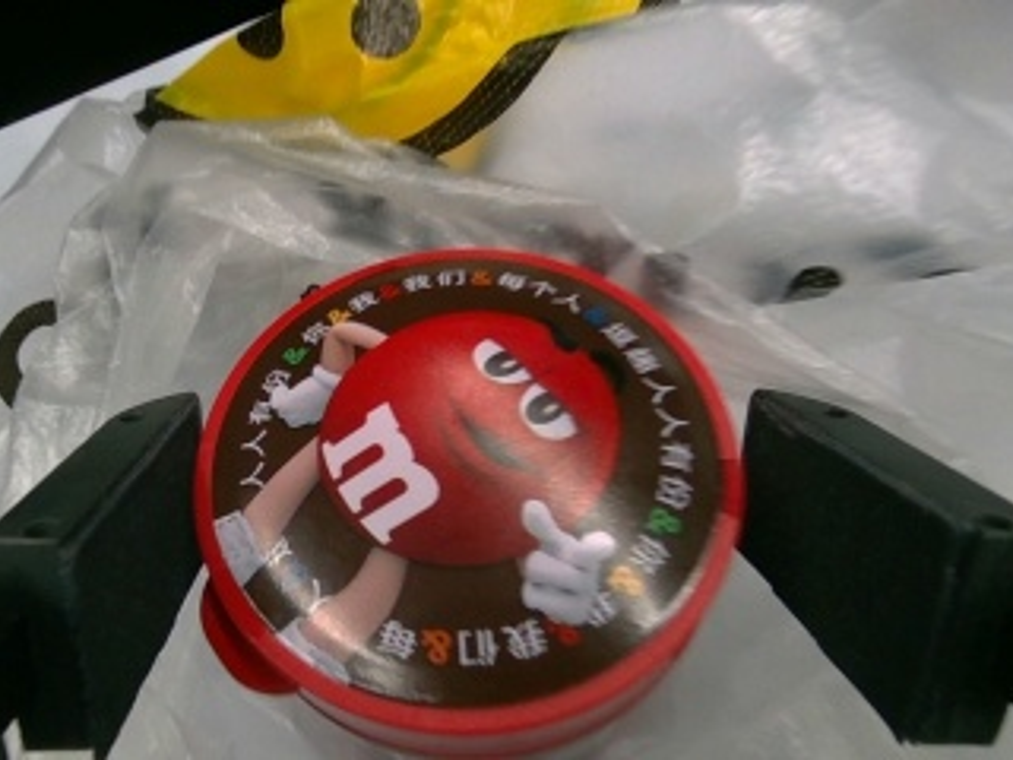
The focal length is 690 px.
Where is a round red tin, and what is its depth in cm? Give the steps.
Pixel: (470, 501)
Edges: (197, 503), (739, 503)
Apparent size = 739 − 197 = 542 px
Real size ≈ 5.7 cm
Distance from the camera = focal length × real size / apparent size = 690 × 5.7 / 542 = 7.3 cm
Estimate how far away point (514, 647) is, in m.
0.07
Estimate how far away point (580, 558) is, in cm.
7.2
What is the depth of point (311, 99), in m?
0.12
